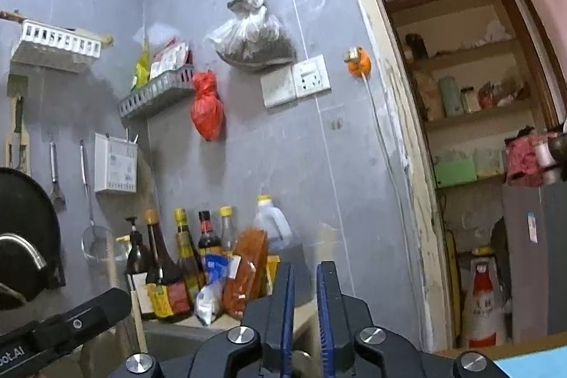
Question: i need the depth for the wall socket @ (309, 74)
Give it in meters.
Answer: 0.738 m

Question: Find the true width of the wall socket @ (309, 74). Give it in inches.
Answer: 3.2 in

